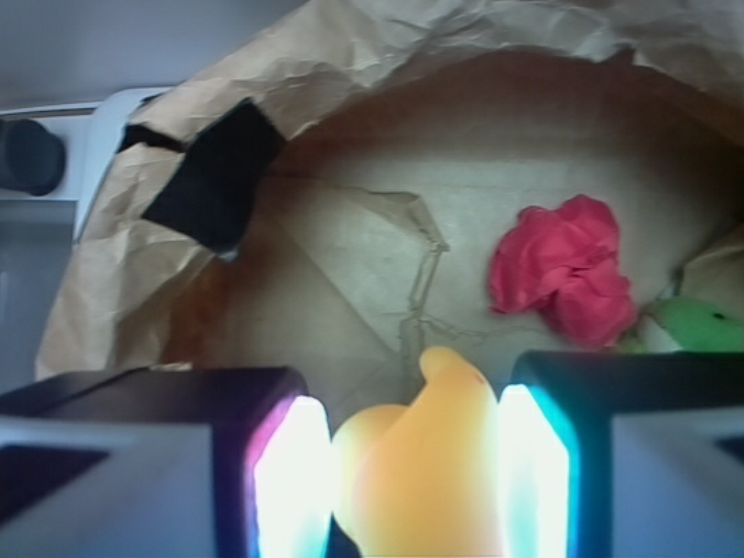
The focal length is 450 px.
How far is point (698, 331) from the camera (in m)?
0.148
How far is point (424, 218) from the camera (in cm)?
19.8
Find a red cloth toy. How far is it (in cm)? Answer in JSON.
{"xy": [555, 260], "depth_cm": 14.9}
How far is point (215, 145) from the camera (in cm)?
10.9
